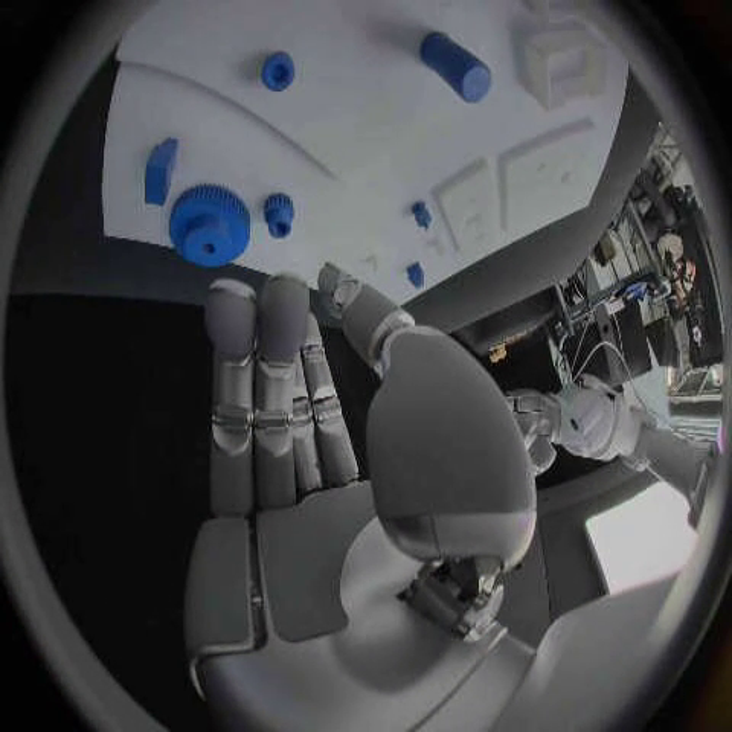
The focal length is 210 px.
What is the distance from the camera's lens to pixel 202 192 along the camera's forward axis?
0.284 ft

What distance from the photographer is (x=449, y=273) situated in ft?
0.944

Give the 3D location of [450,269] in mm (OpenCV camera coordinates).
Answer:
(135, -116, 276)

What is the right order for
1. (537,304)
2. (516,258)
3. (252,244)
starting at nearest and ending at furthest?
(252,244) < (516,258) < (537,304)

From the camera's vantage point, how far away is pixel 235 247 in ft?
0.412

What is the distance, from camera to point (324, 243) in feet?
0.576

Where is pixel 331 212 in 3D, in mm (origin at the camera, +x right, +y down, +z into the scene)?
(-23, -99, 147)

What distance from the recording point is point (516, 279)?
37.2 centimetres

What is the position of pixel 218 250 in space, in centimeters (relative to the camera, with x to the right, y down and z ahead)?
(-10.1, -6.6, 11.6)

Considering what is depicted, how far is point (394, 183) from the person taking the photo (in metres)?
0.134

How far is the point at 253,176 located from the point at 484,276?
38.5cm

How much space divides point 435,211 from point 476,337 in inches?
51.64

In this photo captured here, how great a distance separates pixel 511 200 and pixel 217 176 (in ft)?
0.870

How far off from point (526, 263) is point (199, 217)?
0.487m

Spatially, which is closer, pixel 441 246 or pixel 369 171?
pixel 369 171

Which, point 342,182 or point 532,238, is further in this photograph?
point 532,238

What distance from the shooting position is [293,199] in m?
0.125

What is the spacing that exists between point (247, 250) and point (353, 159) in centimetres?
10.7

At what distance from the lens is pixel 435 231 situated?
19.3 cm

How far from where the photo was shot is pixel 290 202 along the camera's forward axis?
0.121 meters

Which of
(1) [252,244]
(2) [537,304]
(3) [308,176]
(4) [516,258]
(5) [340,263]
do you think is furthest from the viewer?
(2) [537,304]

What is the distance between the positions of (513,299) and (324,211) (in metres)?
0.609

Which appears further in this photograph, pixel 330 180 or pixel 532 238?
pixel 532 238
